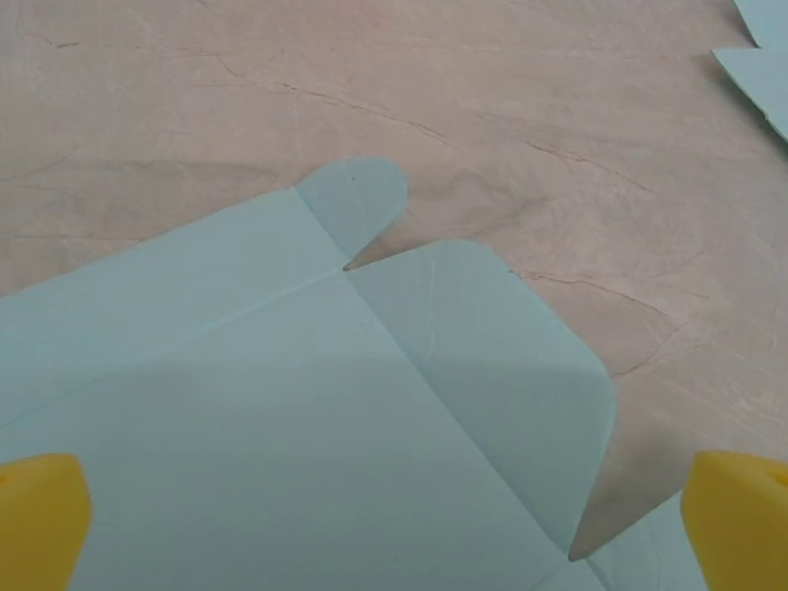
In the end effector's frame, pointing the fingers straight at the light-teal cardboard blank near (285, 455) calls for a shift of 2.5 centimetres to the left and 3.9 centimetres down.
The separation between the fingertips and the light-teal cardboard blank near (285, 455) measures 6.6 centimetres.
